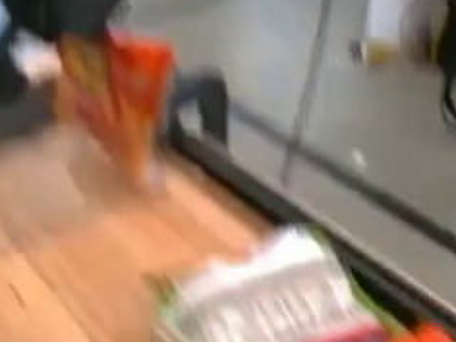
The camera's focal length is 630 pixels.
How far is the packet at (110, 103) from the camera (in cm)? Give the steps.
Physical size ≈ 10.2 cm
Opposite edges: (105, 153), (118, 36)
Apparent size = √((118 − 105)² + (153 − 36)²) = 118 px
Depth = focal length × physical size ÷ apparent size = 630 × 10.2 ÷ 118 = 54.5 cm
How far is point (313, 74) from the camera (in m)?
2.51
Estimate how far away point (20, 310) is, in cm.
46.4
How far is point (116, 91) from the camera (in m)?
0.51
